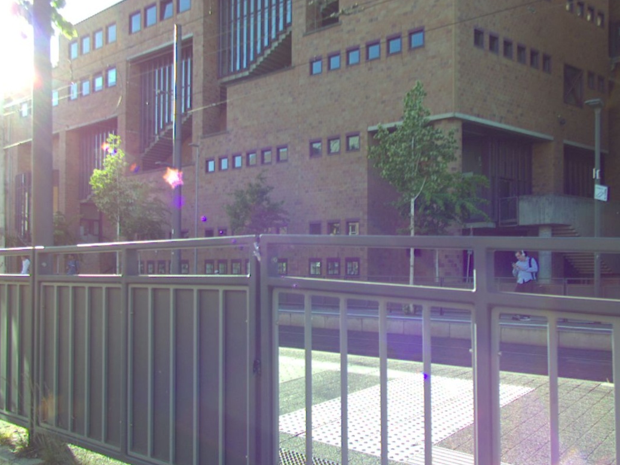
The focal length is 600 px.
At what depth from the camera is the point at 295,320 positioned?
14.1 m

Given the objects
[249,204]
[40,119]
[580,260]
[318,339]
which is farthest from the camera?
[580,260]

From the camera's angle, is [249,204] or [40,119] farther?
[249,204]

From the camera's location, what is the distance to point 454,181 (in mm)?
28577

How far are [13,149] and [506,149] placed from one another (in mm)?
43720

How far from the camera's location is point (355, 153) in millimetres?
31401

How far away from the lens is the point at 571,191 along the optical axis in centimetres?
3739

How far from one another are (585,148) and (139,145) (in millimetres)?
30079

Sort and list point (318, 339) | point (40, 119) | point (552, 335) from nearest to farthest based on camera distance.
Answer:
point (40, 119), point (552, 335), point (318, 339)

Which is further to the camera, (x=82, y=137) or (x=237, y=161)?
(x=82, y=137)

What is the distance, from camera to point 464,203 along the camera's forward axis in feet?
81.1

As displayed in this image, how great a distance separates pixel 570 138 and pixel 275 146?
16515mm

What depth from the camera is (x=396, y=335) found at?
12.6m

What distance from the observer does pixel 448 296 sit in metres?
15.1

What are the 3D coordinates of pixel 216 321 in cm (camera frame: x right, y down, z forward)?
(-252, 231, 1573)

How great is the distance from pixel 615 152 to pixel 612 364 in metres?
34.6

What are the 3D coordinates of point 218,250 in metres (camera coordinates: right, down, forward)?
(-5.77, 1.10, 37.12)

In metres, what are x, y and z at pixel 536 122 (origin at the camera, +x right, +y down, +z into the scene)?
(11.85, -5.58, 32.79)

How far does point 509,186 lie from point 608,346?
1122 inches

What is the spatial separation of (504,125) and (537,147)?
4639 millimetres

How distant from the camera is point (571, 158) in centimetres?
3745

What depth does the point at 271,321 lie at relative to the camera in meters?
14.7

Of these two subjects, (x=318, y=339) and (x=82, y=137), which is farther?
(x=82, y=137)
